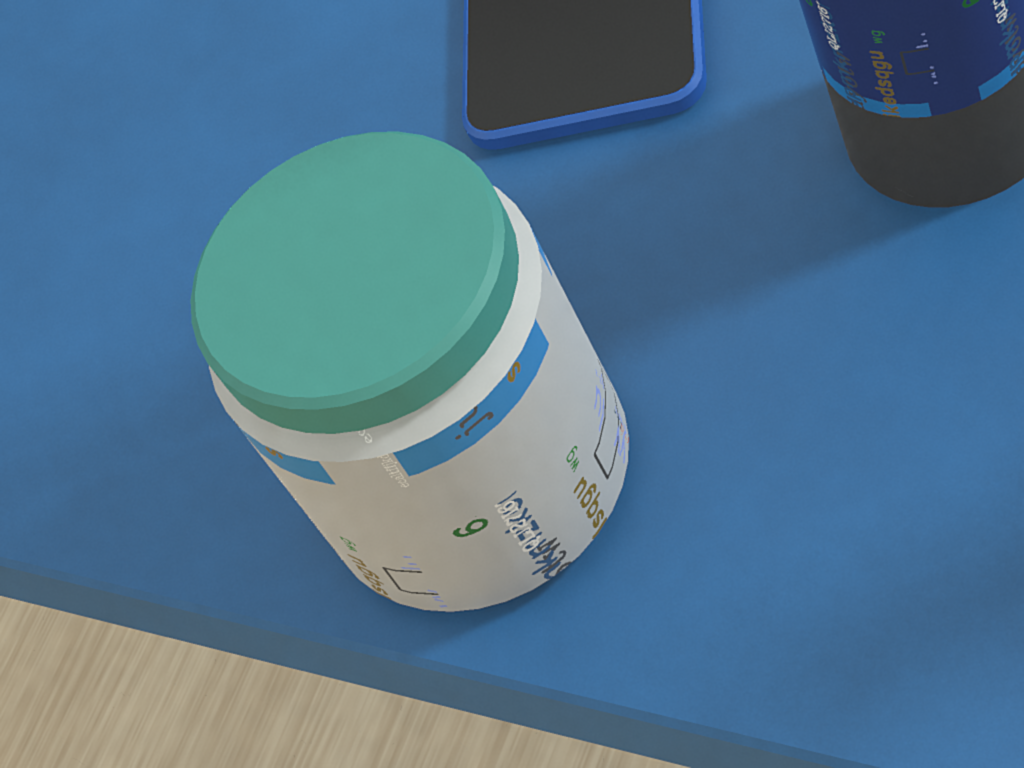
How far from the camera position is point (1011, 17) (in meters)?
0.585

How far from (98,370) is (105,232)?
2.06 inches

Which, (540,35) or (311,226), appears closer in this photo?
(311,226)

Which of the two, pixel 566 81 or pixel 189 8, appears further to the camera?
pixel 189 8

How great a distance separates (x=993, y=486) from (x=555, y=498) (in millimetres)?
110

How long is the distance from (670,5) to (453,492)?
0.660 ft

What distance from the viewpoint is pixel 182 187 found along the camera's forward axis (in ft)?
2.387

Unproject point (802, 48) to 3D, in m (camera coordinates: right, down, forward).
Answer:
(0.084, -0.098, 0.680)

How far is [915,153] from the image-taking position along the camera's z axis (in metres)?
0.617

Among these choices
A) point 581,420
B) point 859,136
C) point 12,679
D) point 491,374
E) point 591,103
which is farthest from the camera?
point 12,679

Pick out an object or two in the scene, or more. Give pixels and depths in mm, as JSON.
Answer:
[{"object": "jar", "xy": [411, 370], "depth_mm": 529}]

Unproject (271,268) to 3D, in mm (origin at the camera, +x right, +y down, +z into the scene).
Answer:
(-57, -27, 557)

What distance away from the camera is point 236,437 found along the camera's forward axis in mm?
668

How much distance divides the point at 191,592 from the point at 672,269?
0.526 feet

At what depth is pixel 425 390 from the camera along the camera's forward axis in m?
0.535

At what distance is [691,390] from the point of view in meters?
0.629

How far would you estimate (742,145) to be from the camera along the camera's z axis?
0.668m

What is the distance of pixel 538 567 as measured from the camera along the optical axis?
1.962 ft
